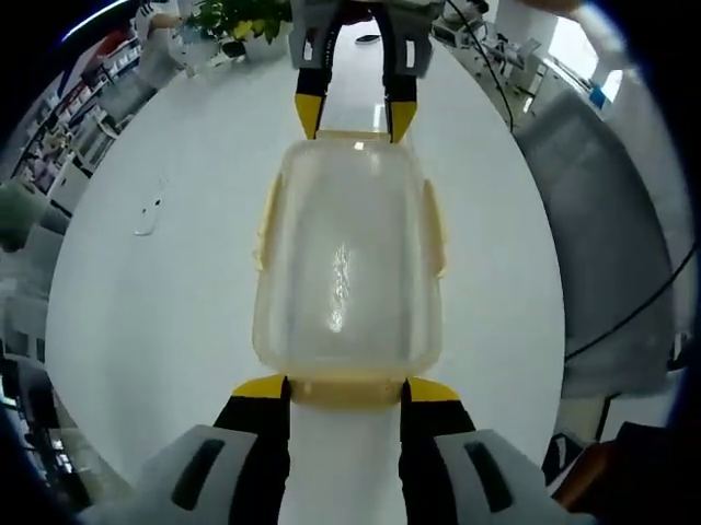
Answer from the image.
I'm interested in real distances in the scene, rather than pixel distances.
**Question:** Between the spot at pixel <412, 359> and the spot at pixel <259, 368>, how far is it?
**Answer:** roughly 13.7 centimetres

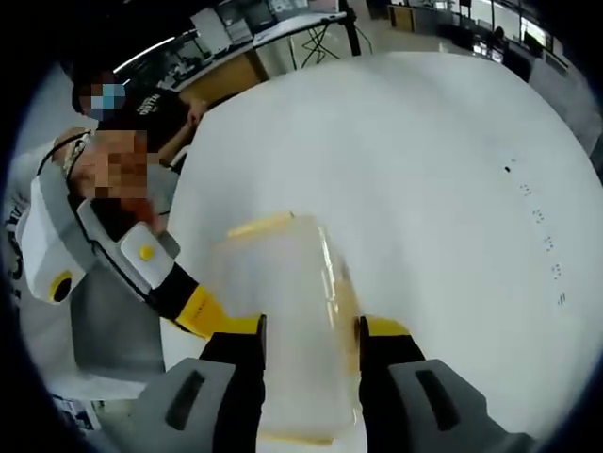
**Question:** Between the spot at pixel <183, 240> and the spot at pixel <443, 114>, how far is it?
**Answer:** roughly 48.8 centimetres

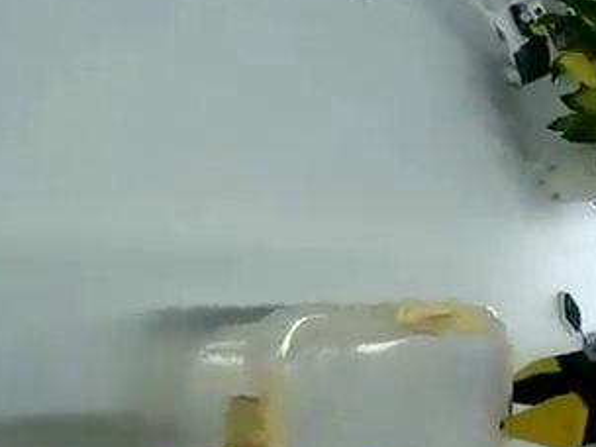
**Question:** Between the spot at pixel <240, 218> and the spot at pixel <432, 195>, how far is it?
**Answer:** roughly 19.0 centimetres

